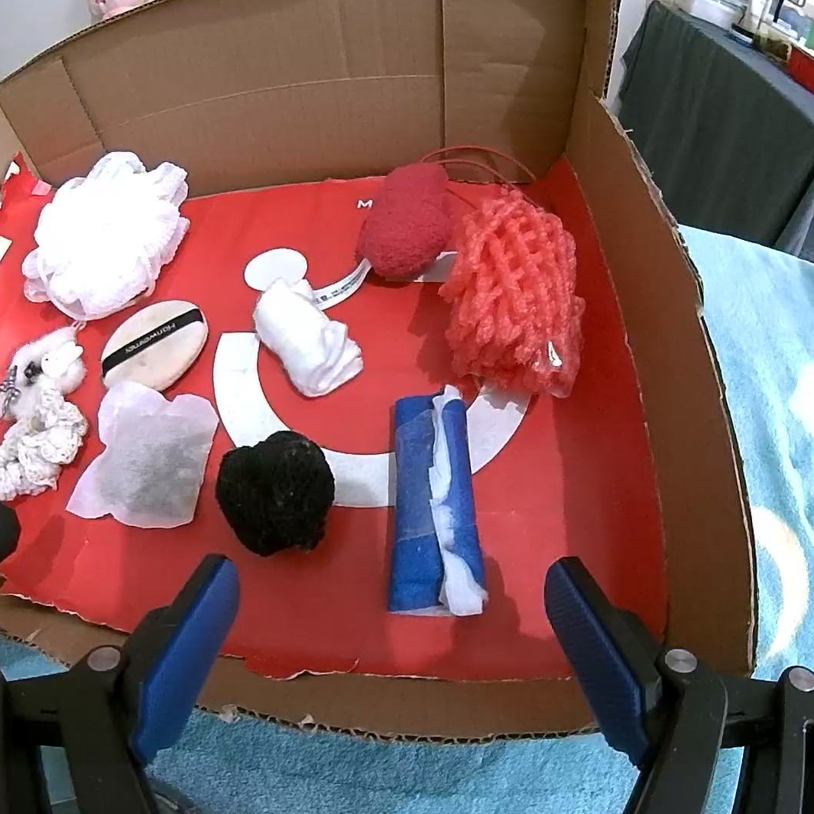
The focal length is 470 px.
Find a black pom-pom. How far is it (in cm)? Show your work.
Location: (276, 486)
Endpoints: (258, 444), (298, 547)
Size in the image = √((298 − 258)² + (547 − 444)²) = 110 px
Physical size ≈ 3.5 cm
Depth = focal length × physical size / size in the image = 470 × 3.5 / 110 = 15.0 cm
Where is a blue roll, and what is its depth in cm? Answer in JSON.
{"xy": [437, 576], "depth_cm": 13.9}
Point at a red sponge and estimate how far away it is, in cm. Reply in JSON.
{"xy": [407, 228], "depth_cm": 19.4}
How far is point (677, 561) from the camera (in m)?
0.112
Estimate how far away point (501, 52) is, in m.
0.166
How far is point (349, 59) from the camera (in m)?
0.179
